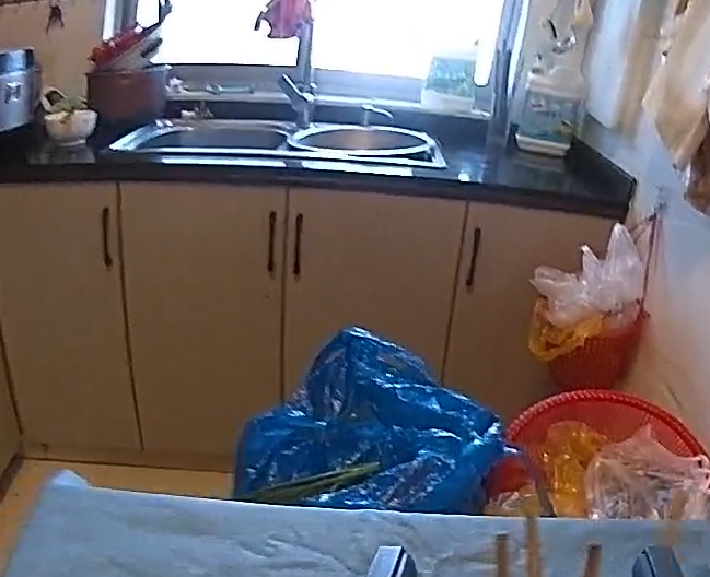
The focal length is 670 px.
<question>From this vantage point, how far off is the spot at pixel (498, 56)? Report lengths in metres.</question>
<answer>1.762m.</answer>
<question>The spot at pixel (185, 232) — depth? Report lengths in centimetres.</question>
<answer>Roughly 138.2cm.</answer>
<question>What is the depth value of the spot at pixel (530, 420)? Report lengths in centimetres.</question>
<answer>Roughly 90.2cm from the viewpoint.</answer>
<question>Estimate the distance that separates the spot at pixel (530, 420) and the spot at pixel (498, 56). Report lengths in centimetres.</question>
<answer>Best guess: 120.4cm.</answer>
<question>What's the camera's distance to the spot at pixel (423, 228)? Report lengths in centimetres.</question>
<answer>137.2cm, roughly.</answer>
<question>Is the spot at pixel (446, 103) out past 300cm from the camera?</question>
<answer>No.</answer>
